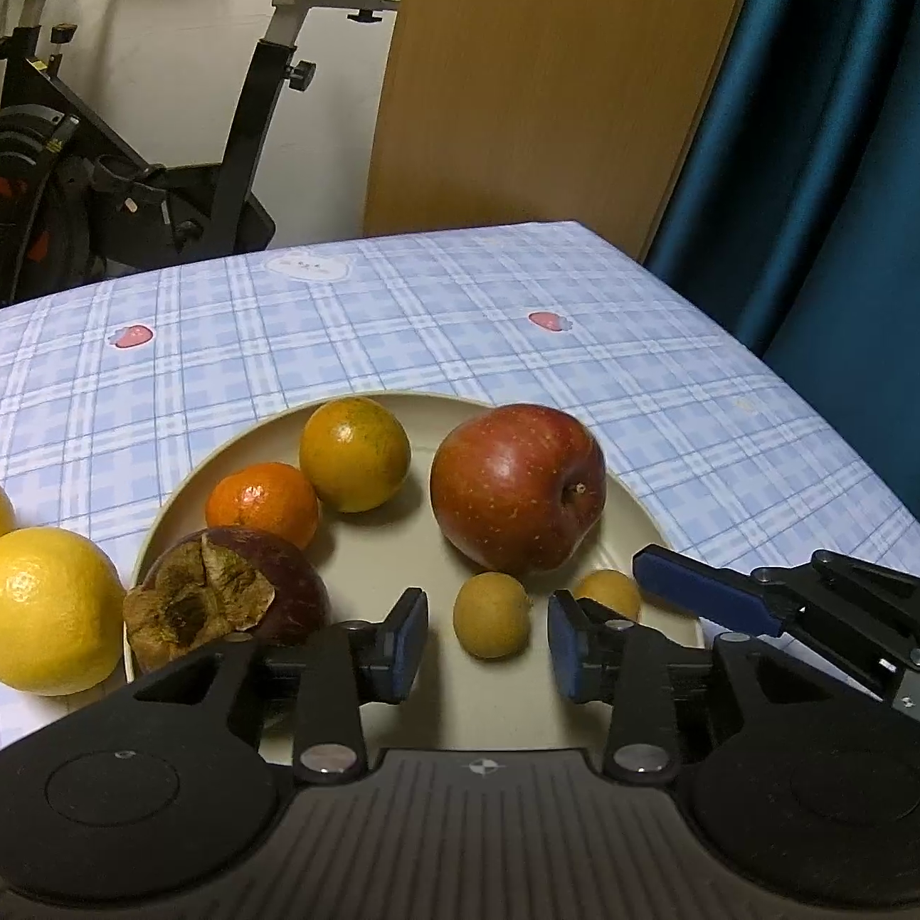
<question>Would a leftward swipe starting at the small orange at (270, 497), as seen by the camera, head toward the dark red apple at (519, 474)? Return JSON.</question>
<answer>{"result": "no"}</answer>
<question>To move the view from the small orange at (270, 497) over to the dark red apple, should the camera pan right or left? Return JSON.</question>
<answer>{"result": "right"}</answer>
